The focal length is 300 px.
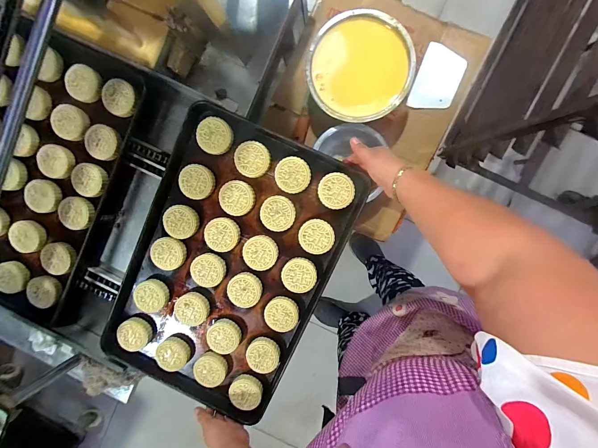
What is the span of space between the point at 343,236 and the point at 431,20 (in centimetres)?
56.2

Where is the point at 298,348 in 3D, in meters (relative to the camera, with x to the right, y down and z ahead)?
(-0.003, 0.540, 1.290)

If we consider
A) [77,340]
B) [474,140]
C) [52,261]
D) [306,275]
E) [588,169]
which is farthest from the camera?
[588,169]

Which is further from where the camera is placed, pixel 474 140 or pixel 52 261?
pixel 474 140

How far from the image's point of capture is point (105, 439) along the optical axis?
4.955 ft

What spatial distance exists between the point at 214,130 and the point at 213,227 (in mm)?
199

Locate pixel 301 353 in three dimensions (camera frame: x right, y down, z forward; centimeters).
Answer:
(1.3, 56.1, 128.7)

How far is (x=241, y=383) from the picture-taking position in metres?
0.652

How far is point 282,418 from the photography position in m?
1.198

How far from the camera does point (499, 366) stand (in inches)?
8.36

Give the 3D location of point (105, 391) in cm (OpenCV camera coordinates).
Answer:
(-45.8, 39.4, 70.1)

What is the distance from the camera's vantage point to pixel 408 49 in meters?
0.637

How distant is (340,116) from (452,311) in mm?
453

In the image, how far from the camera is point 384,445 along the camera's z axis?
0.243 meters

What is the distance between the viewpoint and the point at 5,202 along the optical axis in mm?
672

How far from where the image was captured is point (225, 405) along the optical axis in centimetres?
67.1

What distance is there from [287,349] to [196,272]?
0.257 m

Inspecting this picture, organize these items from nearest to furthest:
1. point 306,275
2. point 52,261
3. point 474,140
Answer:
point 306,275 < point 52,261 < point 474,140

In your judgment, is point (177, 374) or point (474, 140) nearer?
point (177, 374)

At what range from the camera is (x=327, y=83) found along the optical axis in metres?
0.663

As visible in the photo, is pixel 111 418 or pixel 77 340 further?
pixel 111 418

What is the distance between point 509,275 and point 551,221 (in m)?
1.349

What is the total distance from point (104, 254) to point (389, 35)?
0.821 metres
